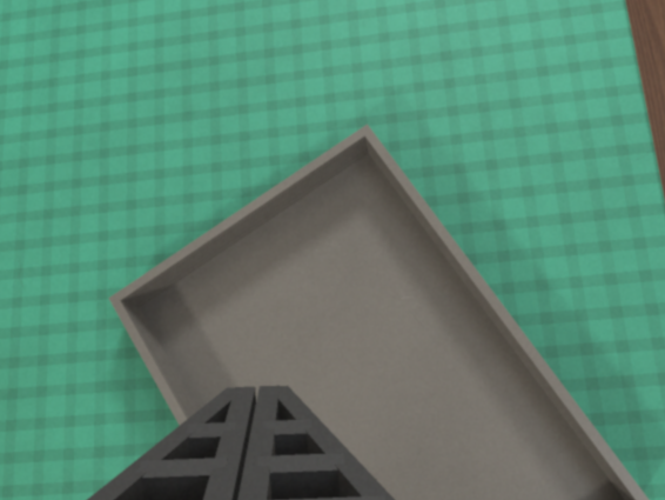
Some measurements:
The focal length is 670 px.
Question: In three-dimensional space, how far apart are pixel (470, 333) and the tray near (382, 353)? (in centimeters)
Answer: 4.6 cm

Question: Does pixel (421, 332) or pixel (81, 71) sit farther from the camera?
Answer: Pixel (81, 71)

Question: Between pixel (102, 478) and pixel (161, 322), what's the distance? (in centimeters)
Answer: 8.7 cm

